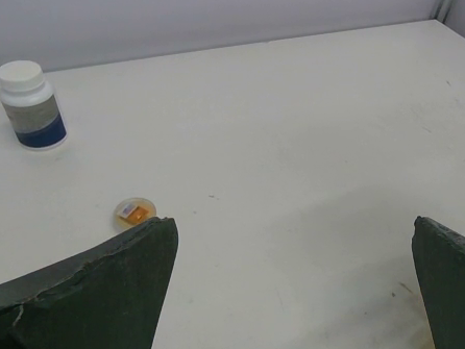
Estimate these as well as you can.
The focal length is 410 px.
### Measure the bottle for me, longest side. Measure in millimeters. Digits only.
92

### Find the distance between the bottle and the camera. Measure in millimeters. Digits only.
403

